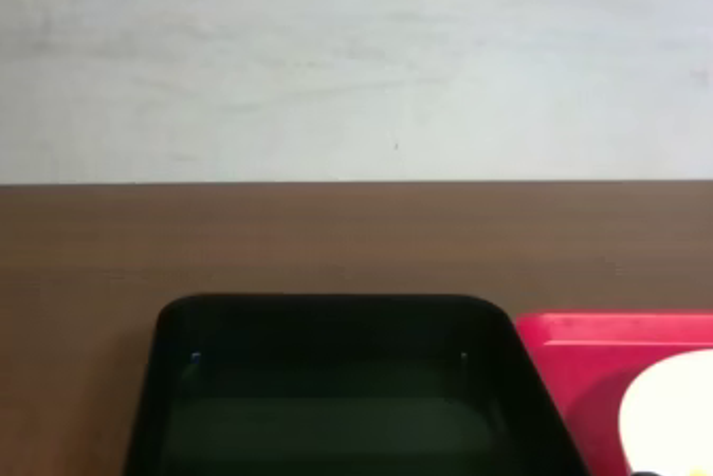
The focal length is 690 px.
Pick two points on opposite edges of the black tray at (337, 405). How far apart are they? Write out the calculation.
Actual size ≈ 19.2 cm
Opposite edges: (125, 473), (584, 473)
Size in pixels = 584 - 125 = 459 px
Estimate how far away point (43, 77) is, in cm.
58.0
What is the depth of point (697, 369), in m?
0.362
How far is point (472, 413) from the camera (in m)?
0.361
